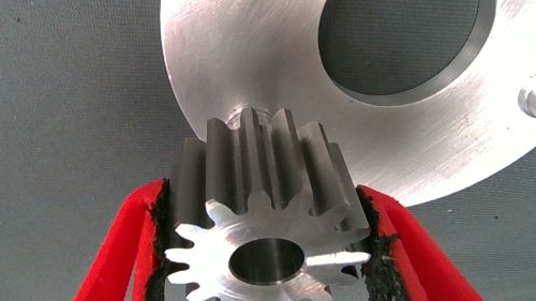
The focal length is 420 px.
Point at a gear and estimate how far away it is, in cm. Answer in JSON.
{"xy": [271, 224], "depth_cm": 7.7}
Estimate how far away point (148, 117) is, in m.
0.13
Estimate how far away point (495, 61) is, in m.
0.12
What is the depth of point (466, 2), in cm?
12.0
